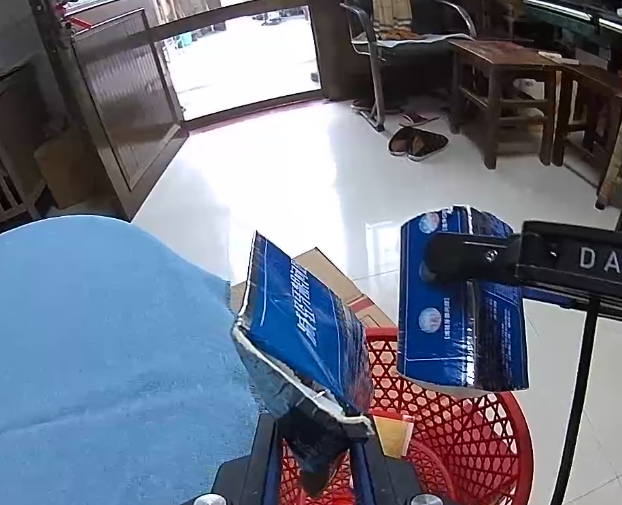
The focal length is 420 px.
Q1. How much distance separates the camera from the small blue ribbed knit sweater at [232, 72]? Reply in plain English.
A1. No small blue ribbed knit sweater in view, so I can't say.

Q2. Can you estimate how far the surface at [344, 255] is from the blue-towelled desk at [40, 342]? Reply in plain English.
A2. ~3.5 ft

